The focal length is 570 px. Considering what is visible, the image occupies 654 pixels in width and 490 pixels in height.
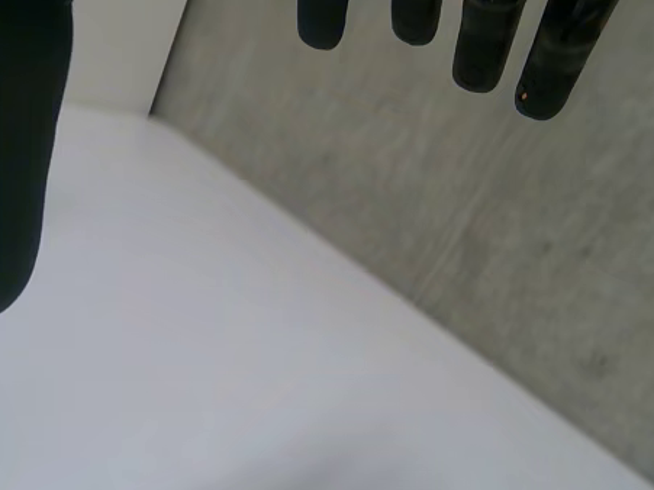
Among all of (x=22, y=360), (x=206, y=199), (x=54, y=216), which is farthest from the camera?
(x=206, y=199)

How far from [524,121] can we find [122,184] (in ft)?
1.530

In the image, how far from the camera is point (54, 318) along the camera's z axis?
0.408 meters

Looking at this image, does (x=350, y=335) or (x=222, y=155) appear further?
(x=222, y=155)

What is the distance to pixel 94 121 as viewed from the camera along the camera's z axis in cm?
82.8

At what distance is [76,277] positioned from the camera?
46.2cm

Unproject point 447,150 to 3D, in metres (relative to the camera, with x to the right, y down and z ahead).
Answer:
(0.145, -0.115, 0.699)

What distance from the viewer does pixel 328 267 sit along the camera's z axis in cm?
71.9

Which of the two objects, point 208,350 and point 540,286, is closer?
point 208,350

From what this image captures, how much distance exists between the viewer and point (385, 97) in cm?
74.1

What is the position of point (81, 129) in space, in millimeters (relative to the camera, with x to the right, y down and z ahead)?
(-340, -160, 776)

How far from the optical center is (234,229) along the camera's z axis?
68.7cm

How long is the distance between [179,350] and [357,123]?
43.5 centimetres

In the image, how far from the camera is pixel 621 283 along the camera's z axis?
23.72 inches

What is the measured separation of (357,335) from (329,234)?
9.22 inches

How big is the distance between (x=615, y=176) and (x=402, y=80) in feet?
0.902

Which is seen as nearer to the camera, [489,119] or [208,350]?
[208,350]

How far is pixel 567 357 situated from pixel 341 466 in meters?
0.345

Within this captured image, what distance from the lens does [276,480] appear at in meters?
0.365

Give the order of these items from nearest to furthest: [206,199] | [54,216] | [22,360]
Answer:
[22,360] < [54,216] < [206,199]

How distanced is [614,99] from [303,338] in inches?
15.75

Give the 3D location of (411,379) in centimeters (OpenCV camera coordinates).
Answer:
(8.1, 13.0, 56.0)

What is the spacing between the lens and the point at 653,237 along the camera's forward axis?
583 mm
